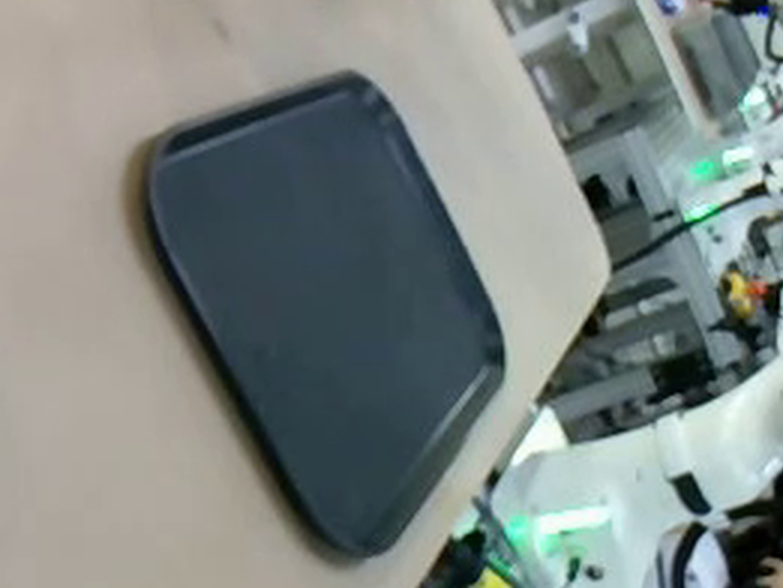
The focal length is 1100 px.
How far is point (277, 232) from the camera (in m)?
0.645
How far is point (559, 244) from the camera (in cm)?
108.9
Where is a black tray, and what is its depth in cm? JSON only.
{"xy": [328, 283], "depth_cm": 67.5}
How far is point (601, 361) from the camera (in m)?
2.995
